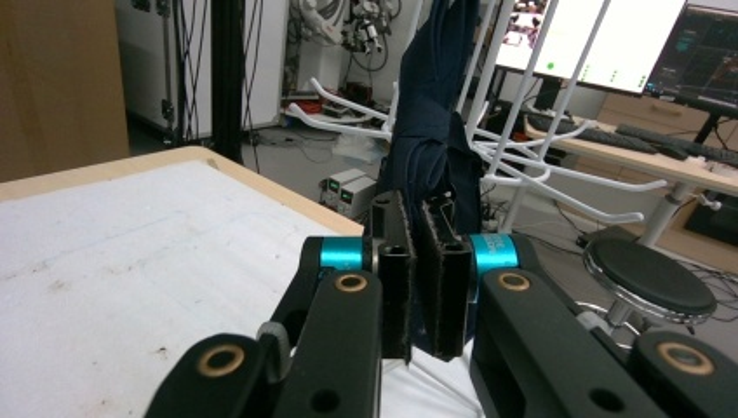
**How far off is the surface at (126, 87) from whoever took this picture?**
The camera is 2.18 meters from the surface at (126, 87).

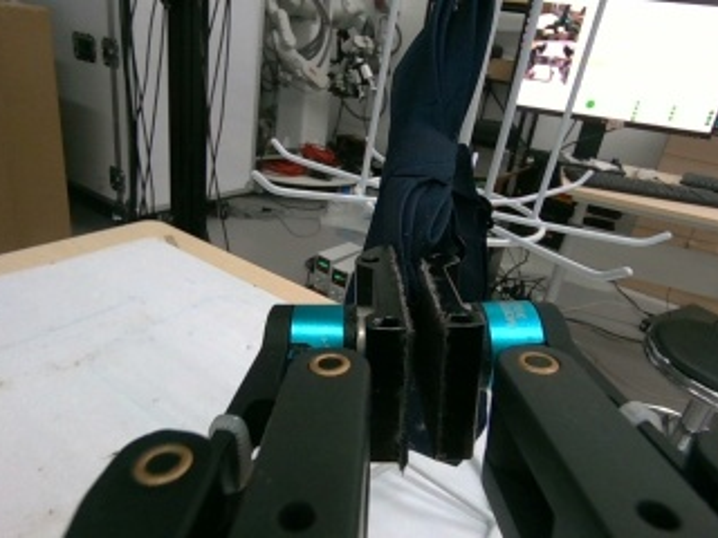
**How far off is the surface at (696, 81) from whoever took this picture?**
The camera is 1.44 meters from the surface at (696, 81).

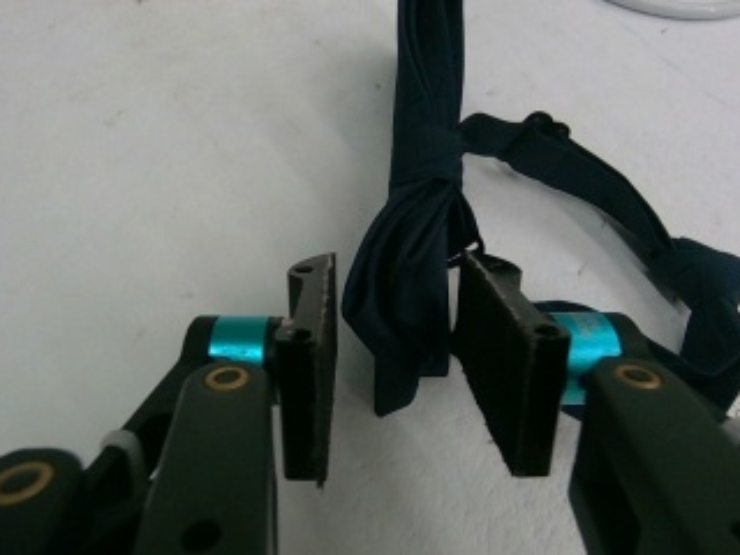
**How far off is the surface at (713, 109) from whoever took this picture?**
The camera is 0.18 meters from the surface at (713, 109).

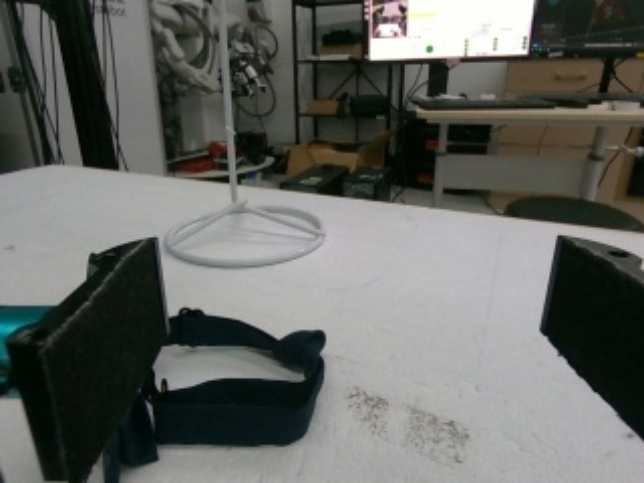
**How far off is the strap located at (234, 387) from whoever took this picture?**
The camera is 0.18 meters from the strap located at (234, 387).

